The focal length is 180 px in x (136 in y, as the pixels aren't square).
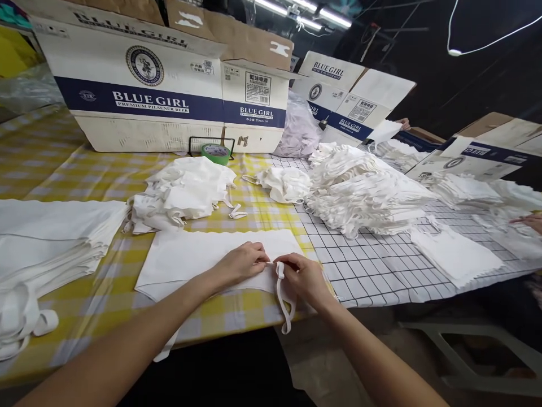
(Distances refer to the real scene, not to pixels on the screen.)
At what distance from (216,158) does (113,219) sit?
1.279 ft

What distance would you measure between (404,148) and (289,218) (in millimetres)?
1369

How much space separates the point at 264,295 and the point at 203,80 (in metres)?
0.72

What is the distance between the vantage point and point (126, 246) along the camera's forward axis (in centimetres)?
32.4

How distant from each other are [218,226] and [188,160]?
241mm

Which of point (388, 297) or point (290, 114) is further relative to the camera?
point (290, 114)

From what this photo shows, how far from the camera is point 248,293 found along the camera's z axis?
12.91 inches

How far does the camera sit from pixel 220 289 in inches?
10.85

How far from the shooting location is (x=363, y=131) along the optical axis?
91.5 cm

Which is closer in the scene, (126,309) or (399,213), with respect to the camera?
(126,309)

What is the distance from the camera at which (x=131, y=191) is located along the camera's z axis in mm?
419

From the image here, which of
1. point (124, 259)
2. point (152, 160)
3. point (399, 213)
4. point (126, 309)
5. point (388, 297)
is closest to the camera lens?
point (126, 309)

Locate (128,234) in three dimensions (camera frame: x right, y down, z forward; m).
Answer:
(-0.273, 0.079, 0.338)

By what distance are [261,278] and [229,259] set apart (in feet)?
0.32

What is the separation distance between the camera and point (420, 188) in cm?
47.0

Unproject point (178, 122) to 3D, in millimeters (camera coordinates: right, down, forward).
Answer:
(-265, -310, 493)

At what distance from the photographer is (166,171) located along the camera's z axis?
0.45 m

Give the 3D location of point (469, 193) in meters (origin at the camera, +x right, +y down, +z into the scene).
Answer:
(0.962, -0.068, 0.887)

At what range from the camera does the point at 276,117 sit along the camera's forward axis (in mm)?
651

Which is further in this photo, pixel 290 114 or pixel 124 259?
pixel 290 114

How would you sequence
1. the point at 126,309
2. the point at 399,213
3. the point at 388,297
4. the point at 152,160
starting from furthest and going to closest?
1. the point at 152,160
2. the point at 399,213
3. the point at 388,297
4. the point at 126,309

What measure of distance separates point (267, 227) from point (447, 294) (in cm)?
52.0

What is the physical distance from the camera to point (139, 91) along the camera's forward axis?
0.43 meters
